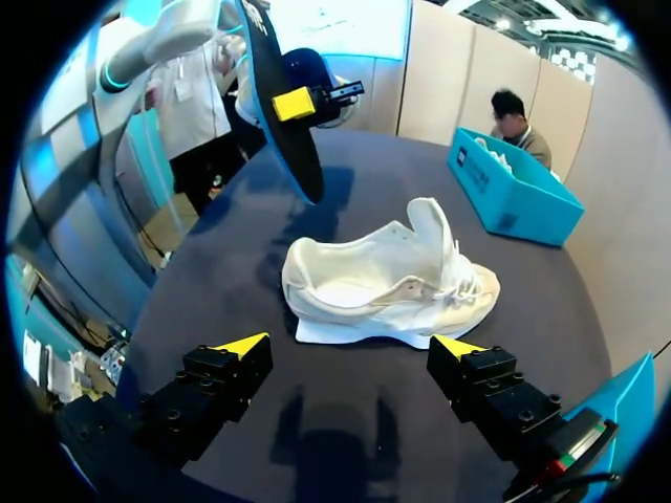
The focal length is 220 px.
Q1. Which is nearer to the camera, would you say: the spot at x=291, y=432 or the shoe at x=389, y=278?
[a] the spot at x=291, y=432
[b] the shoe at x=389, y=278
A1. [a]

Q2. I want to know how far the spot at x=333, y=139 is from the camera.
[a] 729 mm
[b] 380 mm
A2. [a]

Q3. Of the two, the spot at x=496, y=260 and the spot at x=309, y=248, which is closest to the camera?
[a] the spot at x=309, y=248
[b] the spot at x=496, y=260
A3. [a]

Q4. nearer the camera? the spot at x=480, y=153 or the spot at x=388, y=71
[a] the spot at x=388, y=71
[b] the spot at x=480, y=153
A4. [b]

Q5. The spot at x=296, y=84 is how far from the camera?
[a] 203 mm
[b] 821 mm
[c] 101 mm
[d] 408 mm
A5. [a]

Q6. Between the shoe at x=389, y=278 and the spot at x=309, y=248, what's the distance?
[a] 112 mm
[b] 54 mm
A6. [a]

